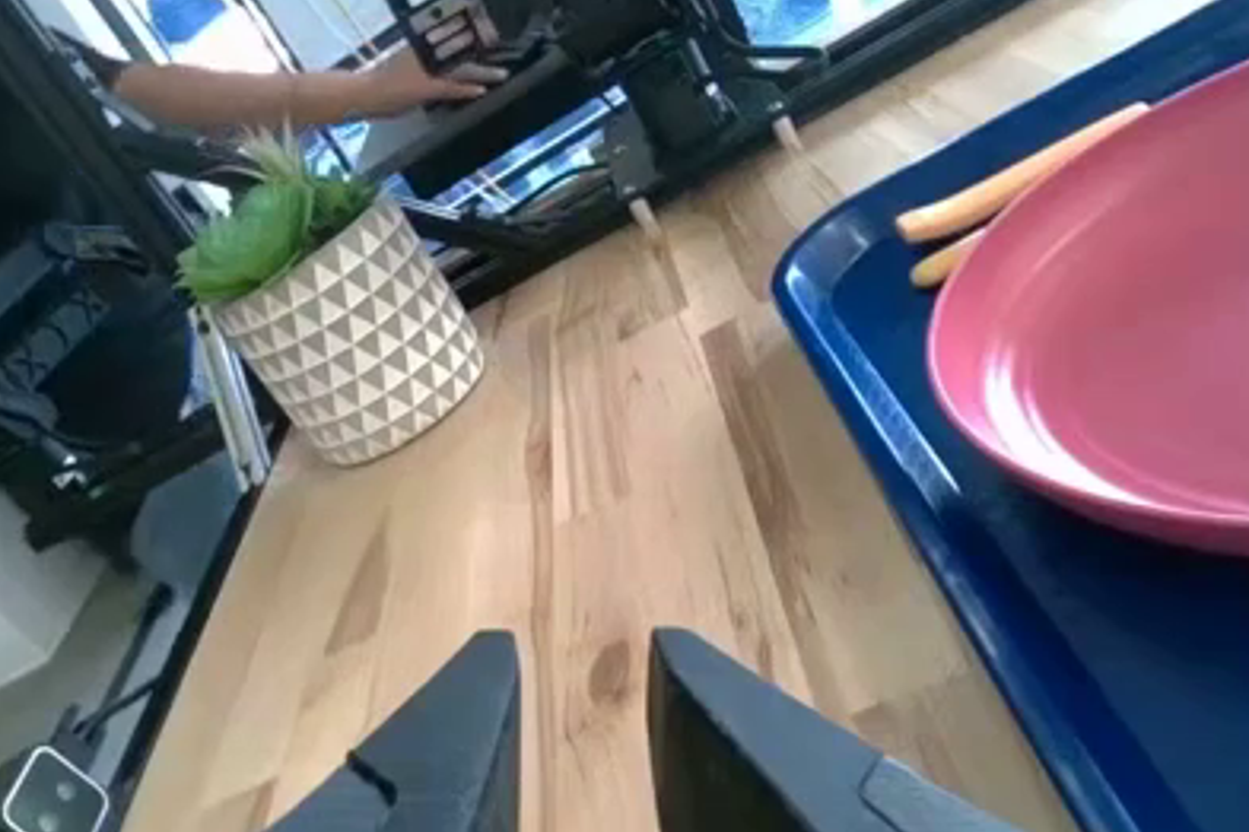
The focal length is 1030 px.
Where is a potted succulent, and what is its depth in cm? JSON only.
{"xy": [309, 271], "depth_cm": 57.9}
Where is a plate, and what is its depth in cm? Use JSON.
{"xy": [1215, 322], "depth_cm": 32.5}
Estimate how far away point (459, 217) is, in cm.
74.0
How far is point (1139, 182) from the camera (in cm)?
38.2
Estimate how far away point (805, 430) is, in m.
0.422
